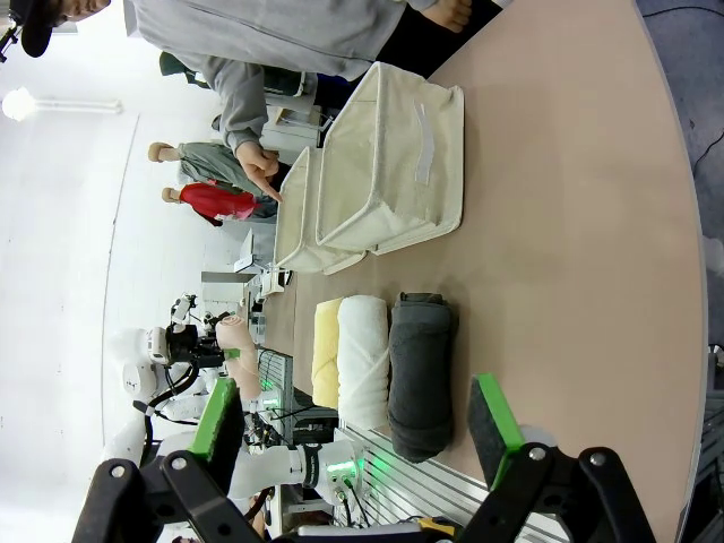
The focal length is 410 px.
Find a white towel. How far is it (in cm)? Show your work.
Position in the image: (363, 356)
Edge pixels: (363, 295), (363, 428)
Size in the image = 428 − 295 = 133 px
Actual size ≈ 21.3 cm
Distance = focal length × actual size ÷ size in the image = 410 × 21.3 ÷ 133 = 65.7 cm
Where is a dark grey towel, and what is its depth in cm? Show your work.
Position in the image: (421, 407)
Edge pixels: (419, 461), (421, 294)
Size in the image = √((421 − 419)² + (461 − 294)²) = 167 px
Actual size ≈ 21.0 cm
Distance = focal length × actual size ÷ size in the image = 410 × 21.0 ÷ 167 = 51.6 cm
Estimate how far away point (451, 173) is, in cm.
52.6
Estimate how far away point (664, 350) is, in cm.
25.1
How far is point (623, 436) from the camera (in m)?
0.27
